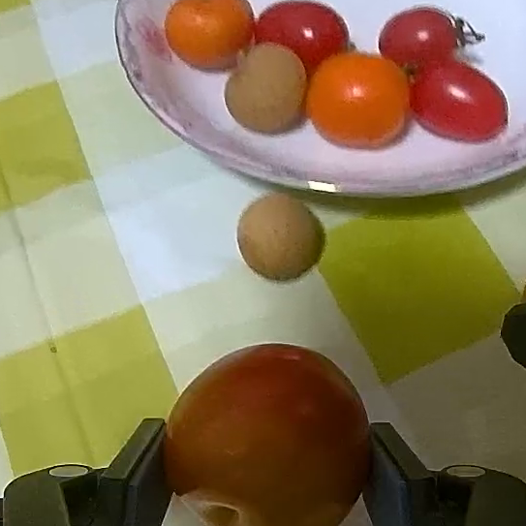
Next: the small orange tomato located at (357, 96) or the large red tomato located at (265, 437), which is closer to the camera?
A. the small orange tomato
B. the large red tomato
B.
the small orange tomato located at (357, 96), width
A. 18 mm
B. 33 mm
B.
